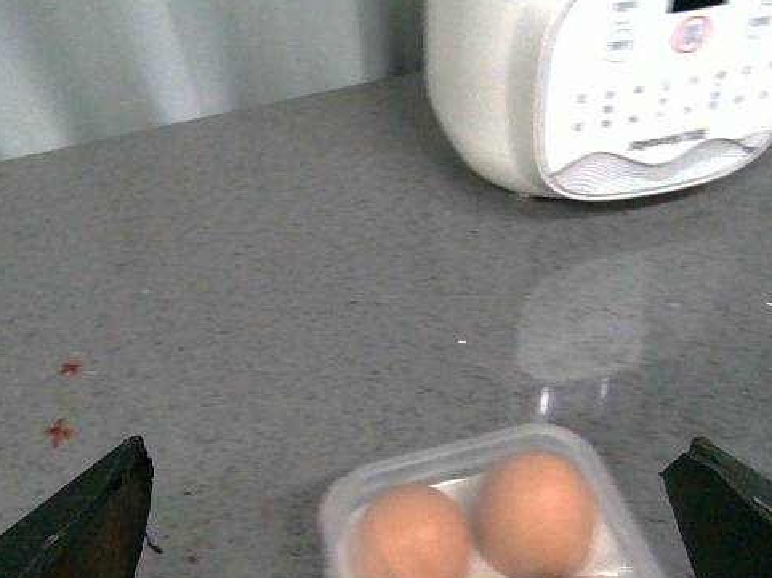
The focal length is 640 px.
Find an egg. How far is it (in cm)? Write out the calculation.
Position in the image: (534, 501)
Endpoints: (476, 517), (596, 517)
Apparent size = 596 - 476 = 120 px
True size ≈ 3.9 cm
Depth = focal length * true size / apparent size = 640 * 3.9 / 120 = 20.8 cm
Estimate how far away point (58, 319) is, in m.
0.39
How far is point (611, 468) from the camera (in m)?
0.27
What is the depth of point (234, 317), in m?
0.37
